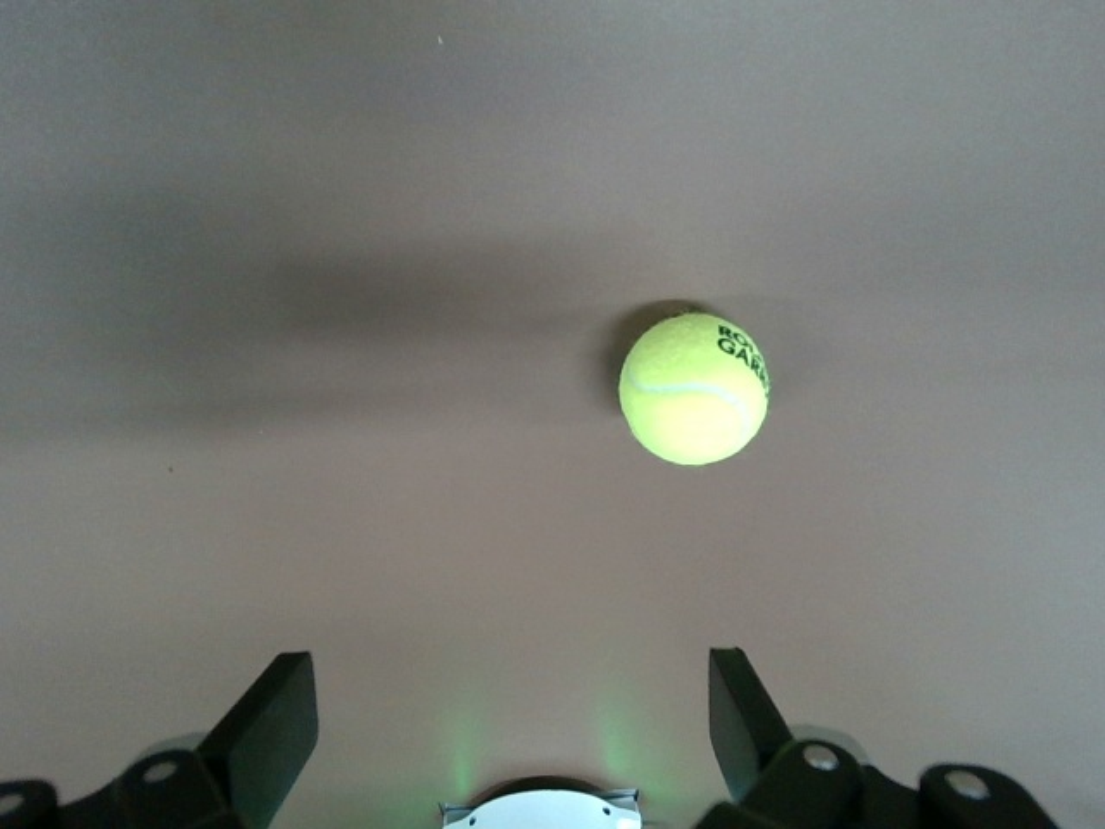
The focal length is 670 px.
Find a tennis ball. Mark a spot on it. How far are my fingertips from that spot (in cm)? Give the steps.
Where the fingertips would meet: at (512, 660), depth ≈ 16.4 cm
Tennis ball: at (696, 384), depth ≈ 27.7 cm
Ahead = object depth - fingertip depth = 27.7 - 16.4 = 11.3 cm
Right of the fingertips ≈ 6.9 cm
Down from the fingertips ≈ -7.3 cm
Distance = sqrt(ahead^2 + right^2 + down^2) = sqrt(11.3^2 + 6.9^2 + (-7.3)^2) = 15.1 cm
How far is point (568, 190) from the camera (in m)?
0.280
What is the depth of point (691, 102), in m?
0.261
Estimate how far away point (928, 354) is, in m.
0.336
